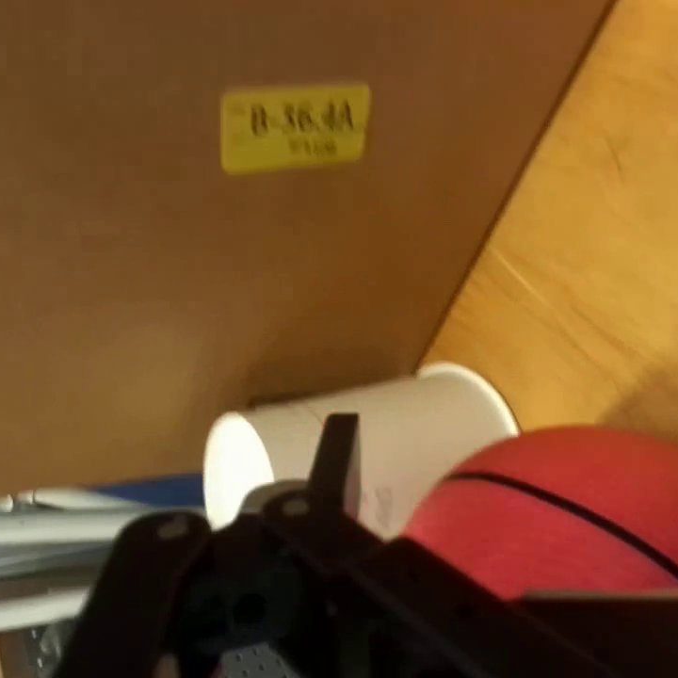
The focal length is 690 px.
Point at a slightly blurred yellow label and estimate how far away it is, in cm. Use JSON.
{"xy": [296, 130], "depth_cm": 21.0}
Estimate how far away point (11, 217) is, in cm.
18.4
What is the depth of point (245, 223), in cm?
22.3
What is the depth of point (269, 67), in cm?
19.2
